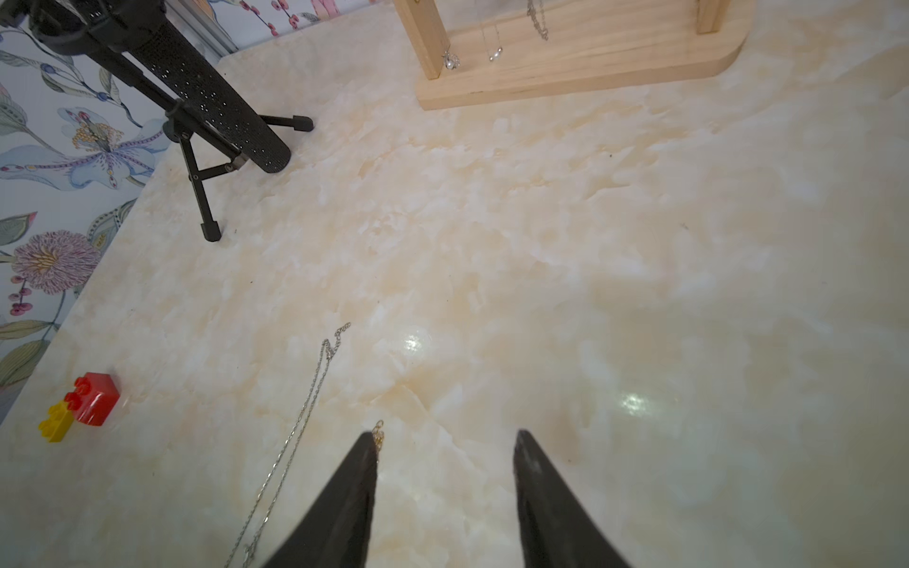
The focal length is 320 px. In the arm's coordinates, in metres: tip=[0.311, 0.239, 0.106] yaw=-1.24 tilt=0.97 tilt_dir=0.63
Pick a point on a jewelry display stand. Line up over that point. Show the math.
Jewelry display stand: pixel (617, 42)
Where the gripper would land: (514, 446)
Offset right in the image ≈ 0.101 m
Offset up in the image ≈ 0.245 m
Image right, in the arm's axes = (cos(yaw), sin(yaw)) = (cos(-1.24), sin(-1.24)) = (0.325, -0.946)
Image up, in the arm's axes = (-sin(yaw), cos(yaw)) = (0.946, 0.325)
Move = offset right · image right + offset up · image up = 0.101 · (0.325, -0.946) + 0.245 · (0.946, 0.325) = (0.265, -0.016) m
Target = tip + move = (0.311, 0.239) + (0.265, -0.016) = (0.576, 0.223) m
Length of the move = √(0.265² + (-0.016)²) = 0.265 m
Lined up before moving (within 0.02 m)? 0.265 ≥ 0.02, so no
